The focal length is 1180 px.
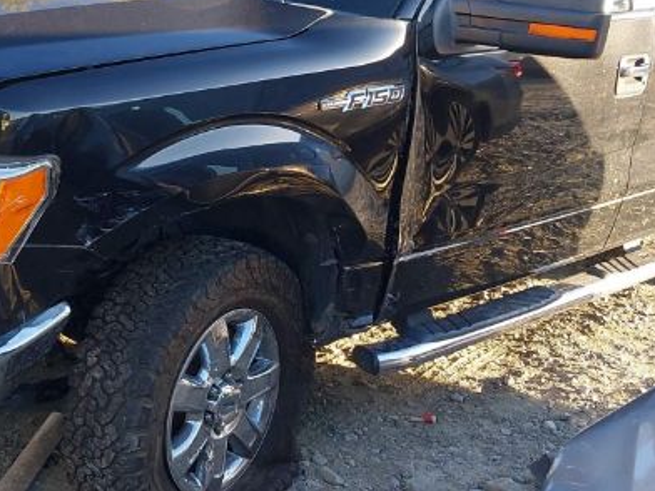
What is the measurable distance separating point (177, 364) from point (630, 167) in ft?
7.48

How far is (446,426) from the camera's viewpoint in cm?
427

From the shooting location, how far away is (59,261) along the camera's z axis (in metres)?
2.68

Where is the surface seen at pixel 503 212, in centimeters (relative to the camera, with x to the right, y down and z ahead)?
(58, -11, 400)

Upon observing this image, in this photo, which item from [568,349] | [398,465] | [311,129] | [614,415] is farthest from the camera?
[568,349]

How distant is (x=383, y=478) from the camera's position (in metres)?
3.83

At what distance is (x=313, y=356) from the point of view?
3.56 meters

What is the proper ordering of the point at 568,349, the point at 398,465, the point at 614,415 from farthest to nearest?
1. the point at 568,349
2. the point at 398,465
3. the point at 614,415

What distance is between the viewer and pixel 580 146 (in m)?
4.19

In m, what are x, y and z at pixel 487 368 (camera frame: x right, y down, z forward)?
(0.64, 0.49, 4.84)

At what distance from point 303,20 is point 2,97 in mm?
1070

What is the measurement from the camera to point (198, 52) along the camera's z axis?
293cm

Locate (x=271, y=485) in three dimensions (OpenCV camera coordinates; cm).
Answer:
(-17, 70, 350)

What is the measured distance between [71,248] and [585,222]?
2361 millimetres

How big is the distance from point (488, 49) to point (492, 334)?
3.20ft

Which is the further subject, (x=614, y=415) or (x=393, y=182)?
(x=393, y=182)

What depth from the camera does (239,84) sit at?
9.68ft

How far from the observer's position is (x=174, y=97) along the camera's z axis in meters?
2.80

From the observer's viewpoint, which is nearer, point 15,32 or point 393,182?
point 15,32

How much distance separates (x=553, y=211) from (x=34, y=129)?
225 centimetres

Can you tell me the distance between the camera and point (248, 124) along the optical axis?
2983mm

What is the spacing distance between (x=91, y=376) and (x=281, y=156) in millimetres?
747

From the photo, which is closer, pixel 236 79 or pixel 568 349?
pixel 236 79
